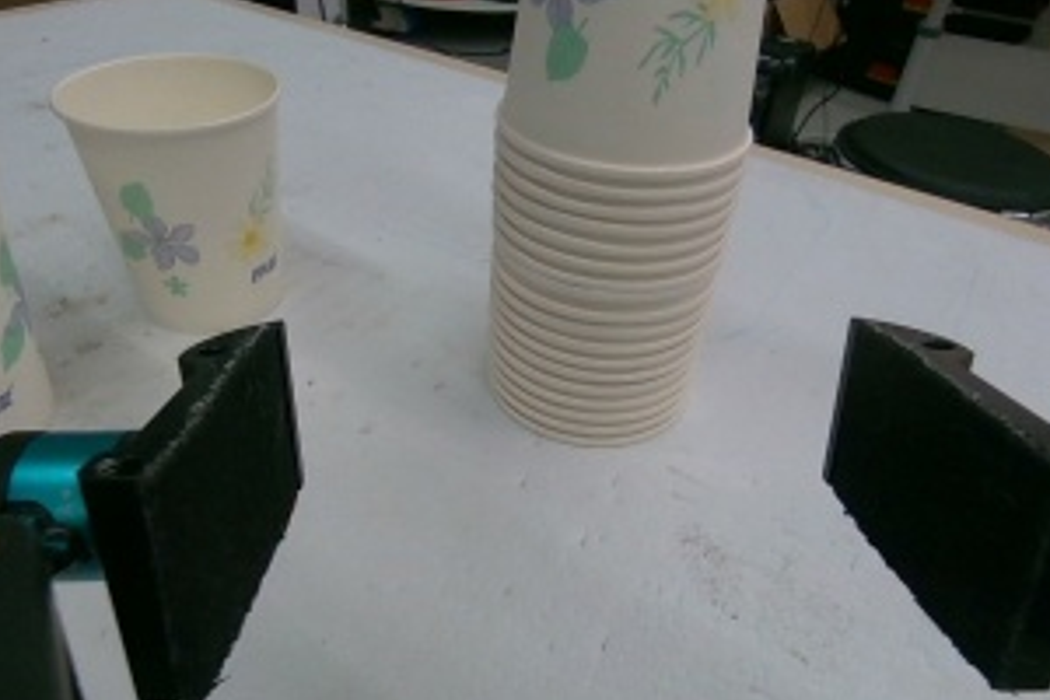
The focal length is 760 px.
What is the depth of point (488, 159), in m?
0.416
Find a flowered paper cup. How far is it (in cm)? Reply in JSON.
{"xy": [631, 57], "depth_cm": 17.5}
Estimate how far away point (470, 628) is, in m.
0.195
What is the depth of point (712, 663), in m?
0.191
